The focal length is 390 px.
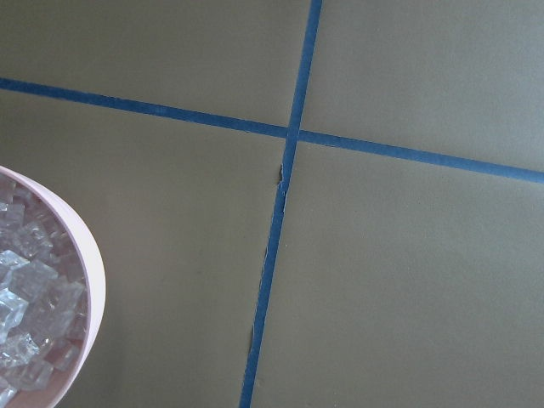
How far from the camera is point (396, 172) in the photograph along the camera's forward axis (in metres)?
0.360

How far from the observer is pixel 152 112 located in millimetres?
355

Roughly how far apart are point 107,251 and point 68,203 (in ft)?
0.183

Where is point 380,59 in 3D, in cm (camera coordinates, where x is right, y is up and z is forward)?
(9.7, 13.0, 35.6)

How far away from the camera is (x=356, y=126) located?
35.8 cm

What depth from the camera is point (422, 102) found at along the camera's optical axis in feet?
1.174

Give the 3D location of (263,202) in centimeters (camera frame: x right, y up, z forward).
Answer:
(-0.9, 0.0, 35.9)

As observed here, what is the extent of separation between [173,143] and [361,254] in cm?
19.9

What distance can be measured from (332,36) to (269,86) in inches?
2.86

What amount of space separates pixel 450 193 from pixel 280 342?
0.208m

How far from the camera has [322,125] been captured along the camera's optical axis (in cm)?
35.8

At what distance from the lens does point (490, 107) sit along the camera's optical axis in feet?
1.177

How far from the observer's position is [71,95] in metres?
0.354

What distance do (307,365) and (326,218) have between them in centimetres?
13.8

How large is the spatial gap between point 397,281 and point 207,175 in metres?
0.200

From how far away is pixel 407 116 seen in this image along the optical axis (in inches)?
14.10

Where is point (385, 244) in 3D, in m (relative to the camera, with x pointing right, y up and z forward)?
(0.103, -0.038, 0.362)

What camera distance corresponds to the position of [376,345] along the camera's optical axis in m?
0.364
